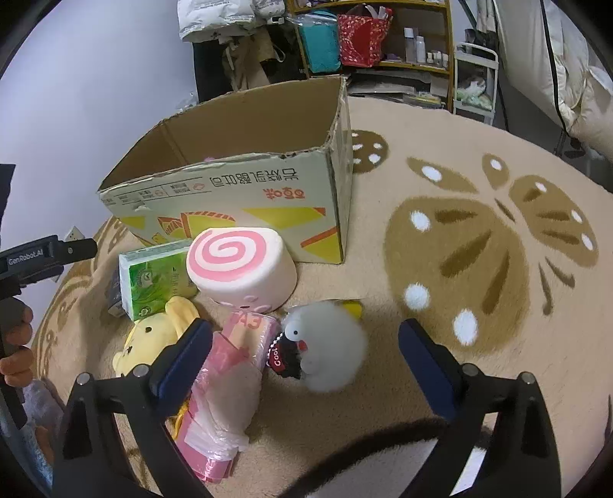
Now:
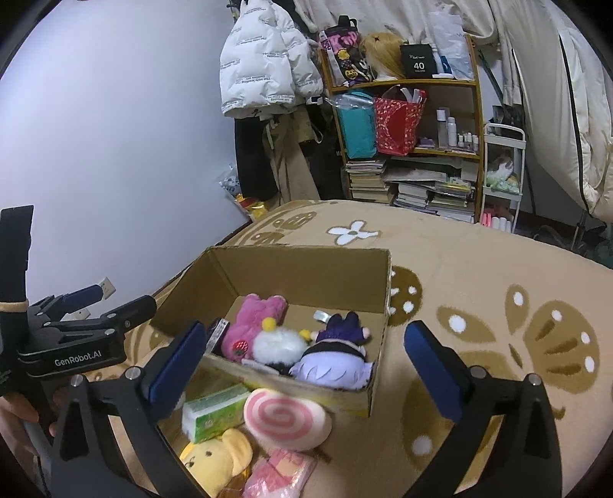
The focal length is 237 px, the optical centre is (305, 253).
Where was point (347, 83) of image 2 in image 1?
[310, 4]
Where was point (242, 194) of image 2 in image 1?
hidden
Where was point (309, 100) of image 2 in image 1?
[270, 21]
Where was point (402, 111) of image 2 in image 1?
[367, 26]
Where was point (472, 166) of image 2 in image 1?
[442, 82]
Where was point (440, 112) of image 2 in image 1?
[407, 30]
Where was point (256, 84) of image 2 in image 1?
[214, 8]
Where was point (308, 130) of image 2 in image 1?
[270, 49]
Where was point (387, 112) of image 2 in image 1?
[351, 27]
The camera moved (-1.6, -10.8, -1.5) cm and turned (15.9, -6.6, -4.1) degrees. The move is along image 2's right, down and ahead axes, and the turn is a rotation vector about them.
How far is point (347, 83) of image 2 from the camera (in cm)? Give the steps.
Match in image 1: (310, 4)
Lens distortion: too large to triangulate
Depth ≈ 86.9 cm
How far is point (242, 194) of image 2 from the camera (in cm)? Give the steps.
Match in image 1: hidden, so can't triangulate
Depth ≈ 122.5 cm
